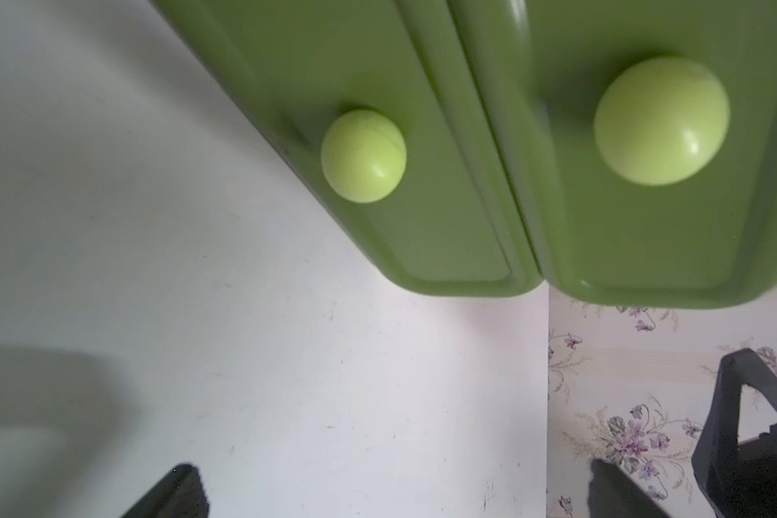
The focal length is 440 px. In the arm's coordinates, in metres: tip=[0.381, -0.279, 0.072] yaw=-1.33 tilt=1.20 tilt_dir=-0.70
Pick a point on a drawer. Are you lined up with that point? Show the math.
Drawer: pixel (311, 17)
Going straight down, the gripper lands at: (210, 444)
Offset right in the picture ≈ -0.015 m, after correcting for the viewing angle (in raw pixels, the point is right of the landing spot)
Offset up in the picture ≈ 0.095 m
Picture right, in the arm's axes = (cos(yaw), sin(yaw)) = (cos(-1.33), sin(-1.33)) = (0.238, -0.971)
Picture up, in the arm's axes = (-sin(yaw), cos(yaw)) = (0.971, 0.238)
Move = offset right × picture right + offset up × picture up = -0.015 × (0.238, -0.971) + 0.095 × (0.971, 0.238) = (0.089, 0.037) m
Goal = tip + move = (0.381, -0.279) + (0.089, 0.037) = (0.470, -0.242) m
Distance to move = √(0.089² + 0.037²) = 0.096 m
Lined up (within 0.02 m)? 0.096 ≥ 0.02, so no
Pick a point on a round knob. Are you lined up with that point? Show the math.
Round knob: pixel (662, 116)
Going straight down, the gripper lands at: (210, 444)
Offset right in the picture ≈ 0.007 m
Offset up in the picture ≈ 0.070 m
Picture right, in the arm's axes = (cos(yaw), sin(yaw)) = (cos(-1.33), sin(-1.33)) = (0.238, -0.971)
Picture up, in the arm's axes = (-sin(yaw), cos(yaw)) = (0.971, 0.238)
Move = offset right × picture right + offset up × picture up = 0.007 × (0.238, -0.971) + 0.070 × (0.971, 0.238) = (0.070, 0.010) m
Goal = tip + move = (0.381, -0.279) + (0.070, 0.010) = (0.451, -0.269) m
Distance to move = √(0.070² + 0.010²) = 0.071 m
Lined up (within 0.02 m)? 0.071 ≥ 0.02, so no
